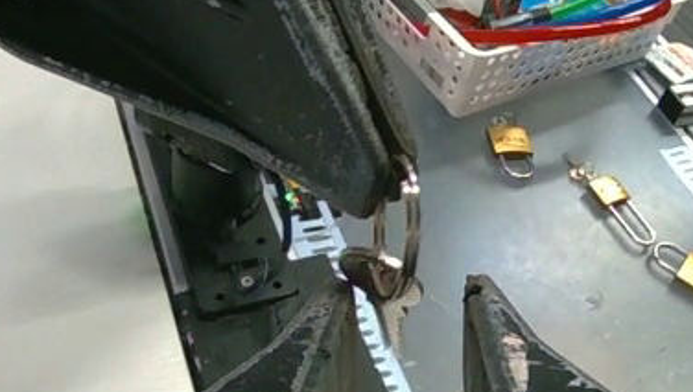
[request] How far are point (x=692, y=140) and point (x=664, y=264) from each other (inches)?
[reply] 7.1 in
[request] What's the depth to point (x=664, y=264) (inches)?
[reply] 25.1 in
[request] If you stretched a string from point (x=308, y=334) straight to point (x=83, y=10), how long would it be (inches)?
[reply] 2.9 in
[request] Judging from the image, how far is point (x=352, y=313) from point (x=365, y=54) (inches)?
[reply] 1.8 in
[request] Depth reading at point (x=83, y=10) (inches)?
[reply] 5.7 in
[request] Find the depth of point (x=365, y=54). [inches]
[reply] 4.9 in
